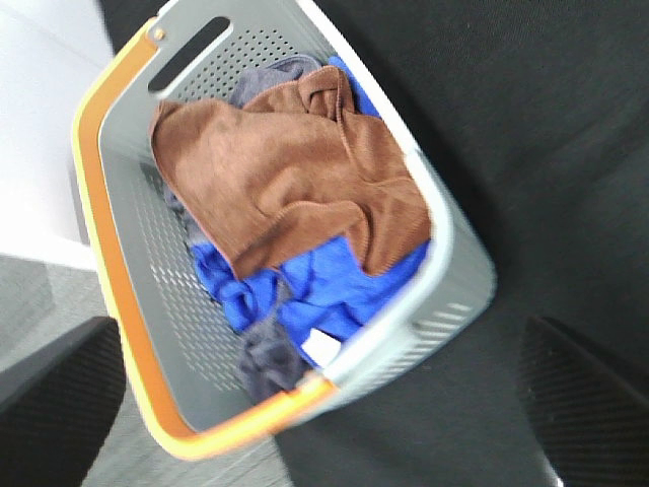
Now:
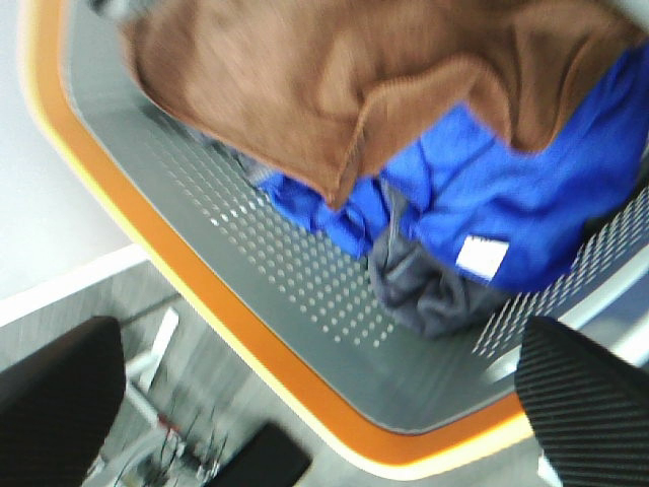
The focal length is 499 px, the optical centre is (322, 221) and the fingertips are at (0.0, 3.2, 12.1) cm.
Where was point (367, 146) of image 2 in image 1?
[278, 240]
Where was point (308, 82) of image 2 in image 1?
[259, 184]
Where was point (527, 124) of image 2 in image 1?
[374, 257]
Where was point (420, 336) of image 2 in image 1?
[252, 401]
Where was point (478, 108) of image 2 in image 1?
[353, 240]
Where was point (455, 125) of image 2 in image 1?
[337, 249]
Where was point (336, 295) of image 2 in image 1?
[206, 344]
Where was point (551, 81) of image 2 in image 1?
[394, 236]
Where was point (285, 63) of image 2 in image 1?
[249, 165]
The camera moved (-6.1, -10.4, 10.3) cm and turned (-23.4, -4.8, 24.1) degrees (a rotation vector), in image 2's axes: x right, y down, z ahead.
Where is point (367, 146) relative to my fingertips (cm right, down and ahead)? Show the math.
Match in image 1: (278, 240)
Lens distortion: small
With the camera's turn undone = (278, 240) rotated by (23.4, 4.8, -24.1) degrees = (286, 43)
Shift in y = 43 - 146 = -103 px
Pixels from centre = 43 - 221 = -178 px
Depth = (focal length · move down - pixels from centre · move ahead) / shift = (499 · (-10.4) - (-178) · 10.3) / (-103) = (-5189.6 - (-1833.4)) / (-103) = -3356.2 / (-103) = 32.6 cm
Right of the camera = (x - centre x) · depth / focal length = (367 - 322) · 32.6 / 499 = 2.9 cm
Down from the camera = (y - centre y) · depth / focal length = (146 - 221) · 32.6 / 499 = -4.9 cm
Offset = (right, down, depth) - fingertips = (2.9, -4.9, 32.6) - (0.0, 3.2, 12.1) = (2.9, -8.1, 20.5) cm
Between the fingers? no
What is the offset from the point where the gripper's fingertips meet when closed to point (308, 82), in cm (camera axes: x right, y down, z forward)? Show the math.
Match in image 1: (259, 184)
Lens distortion: small
With the camera's turn undone = (259, 184) rotated by (23.4, 4.8, -24.1) degrees = (240, -7)
Shift in y = -7 - 82 = -89 px
Pixels from centre = -7 - 221 = -228 px
Depth = (focal length · move down - pixels from centre · move ahead) / shift = (499 · (-10.4) - (-228) · 10.3) / (-89) = (-5189.6 - (-2348.4)) / (-89) = -2841.2 / (-89) = 31.9 cm
Right of the camera = (x - centre x) · depth / focal length = (308 - 322) · 31.9 / 499 = -0.9 cm
Down from the camera = (y - centre y) · depth / focal length = (82 - 221) · 31.9 / 499 = -8.9 cm
Offset = (right, down, depth) - fingertips = (-0.9, -8.9, 31.9) - (0.0, 3.2, 12.1) = (-0.9, -12.1, 19.8) cm
Between the fingers? no
